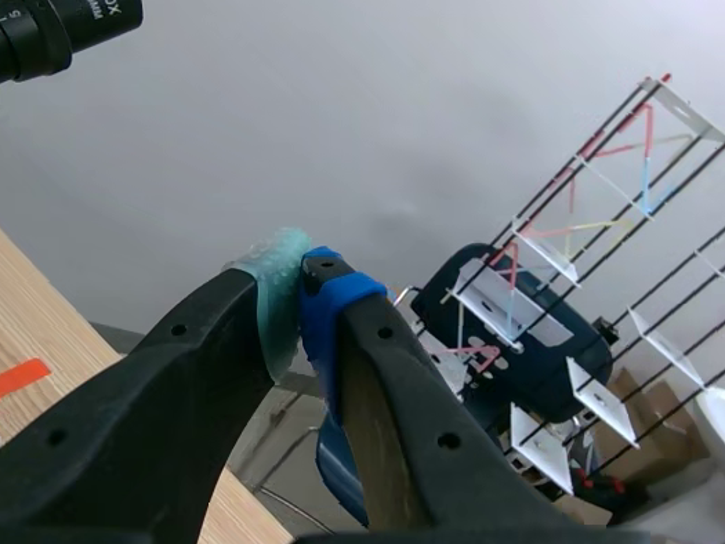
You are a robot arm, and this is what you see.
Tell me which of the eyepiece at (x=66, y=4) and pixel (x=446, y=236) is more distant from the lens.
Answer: Pixel (x=446, y=236).
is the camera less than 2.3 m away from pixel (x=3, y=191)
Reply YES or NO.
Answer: YES.
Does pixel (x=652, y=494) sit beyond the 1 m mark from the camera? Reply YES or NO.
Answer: YES.
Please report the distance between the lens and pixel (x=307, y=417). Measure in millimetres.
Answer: 1901 mm.
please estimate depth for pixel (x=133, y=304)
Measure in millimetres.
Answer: 1436 mm.
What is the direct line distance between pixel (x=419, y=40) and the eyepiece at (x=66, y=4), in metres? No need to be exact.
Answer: 1.05 m.
